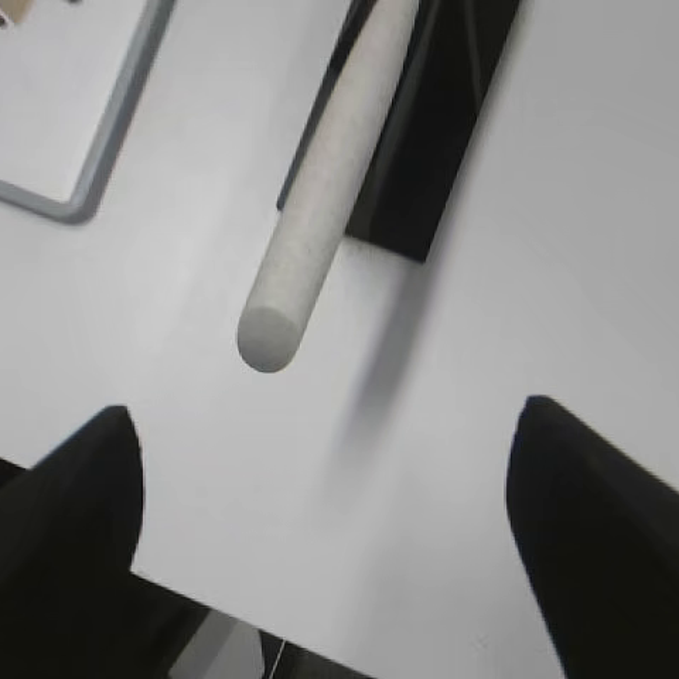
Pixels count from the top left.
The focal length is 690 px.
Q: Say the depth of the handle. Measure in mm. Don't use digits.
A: One hundred ninety-two millimetres
